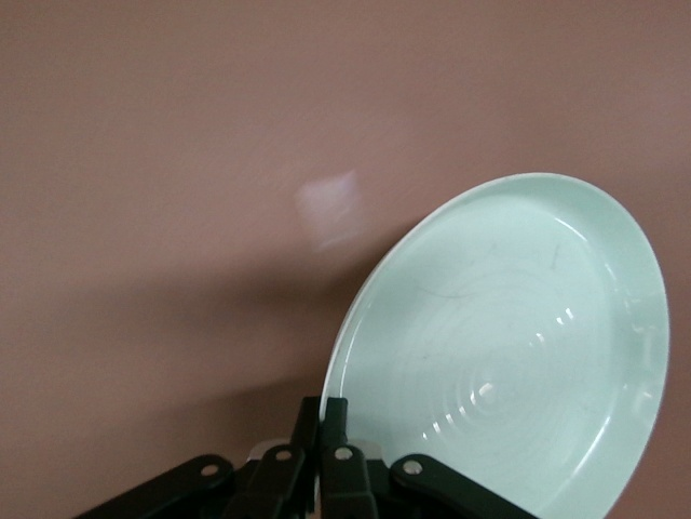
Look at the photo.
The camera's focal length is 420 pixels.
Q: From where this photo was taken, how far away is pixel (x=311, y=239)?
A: Approximately 7.4in
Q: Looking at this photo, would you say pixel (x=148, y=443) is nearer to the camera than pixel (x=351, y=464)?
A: No
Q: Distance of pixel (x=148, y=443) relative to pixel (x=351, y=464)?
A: Approximately 4.7in
